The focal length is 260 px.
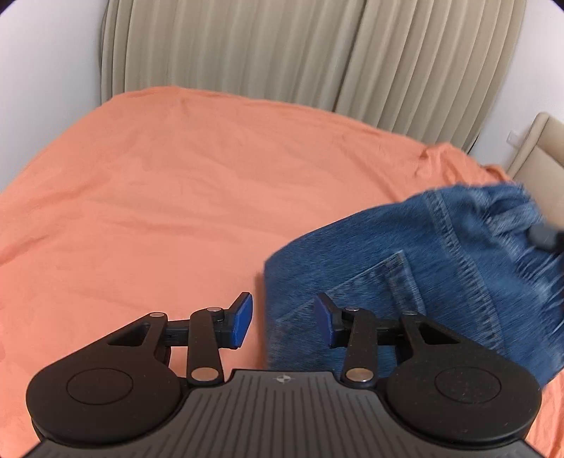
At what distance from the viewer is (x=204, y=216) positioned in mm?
359

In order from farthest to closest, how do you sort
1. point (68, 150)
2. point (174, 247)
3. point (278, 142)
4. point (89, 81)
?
point (89, 81), point (278, 142), point (68, 150), point (174, 247)

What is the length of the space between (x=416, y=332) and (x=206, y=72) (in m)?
1.39

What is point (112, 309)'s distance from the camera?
220 mm

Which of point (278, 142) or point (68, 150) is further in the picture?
point (278, 142)

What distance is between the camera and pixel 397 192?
54.7cm

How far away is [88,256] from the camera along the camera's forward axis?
0.835ft

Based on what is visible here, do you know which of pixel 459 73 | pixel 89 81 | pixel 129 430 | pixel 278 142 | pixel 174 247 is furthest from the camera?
pixel 459 73

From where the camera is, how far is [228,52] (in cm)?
104.4

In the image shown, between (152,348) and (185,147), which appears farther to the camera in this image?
(185,147)

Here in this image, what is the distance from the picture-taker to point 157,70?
1.03 metres

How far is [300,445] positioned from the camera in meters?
0.04

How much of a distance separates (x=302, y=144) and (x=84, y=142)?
504 mm

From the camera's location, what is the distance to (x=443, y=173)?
0.71 metres

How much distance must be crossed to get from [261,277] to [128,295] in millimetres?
150

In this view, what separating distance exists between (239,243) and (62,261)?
0.767 feet

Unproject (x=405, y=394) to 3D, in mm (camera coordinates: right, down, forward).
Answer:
(29, 38, 50)

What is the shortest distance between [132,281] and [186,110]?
1.788 ft

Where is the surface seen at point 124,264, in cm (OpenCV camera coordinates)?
(-18.4, 3.3, 26.3)

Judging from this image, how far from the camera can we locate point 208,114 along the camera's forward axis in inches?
24.97

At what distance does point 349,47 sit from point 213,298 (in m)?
1.39

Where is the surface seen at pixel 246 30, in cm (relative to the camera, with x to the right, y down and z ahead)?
(-18.3, -97.9, 97.7)

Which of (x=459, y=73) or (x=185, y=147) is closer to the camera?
(x=185, y=147)
